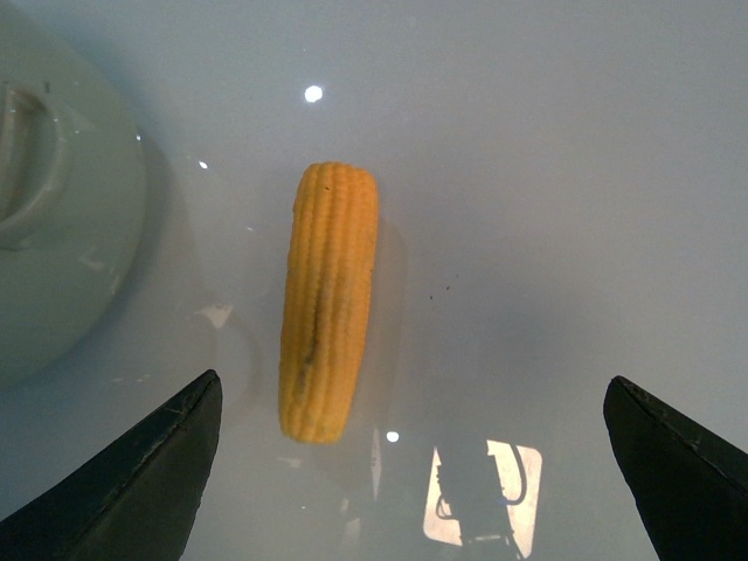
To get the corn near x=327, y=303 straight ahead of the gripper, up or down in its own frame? Down.
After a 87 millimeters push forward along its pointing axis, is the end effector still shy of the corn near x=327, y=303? Yes.
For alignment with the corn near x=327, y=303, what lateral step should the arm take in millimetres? Left: 33 millimeters.
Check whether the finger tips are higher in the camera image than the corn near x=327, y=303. No.
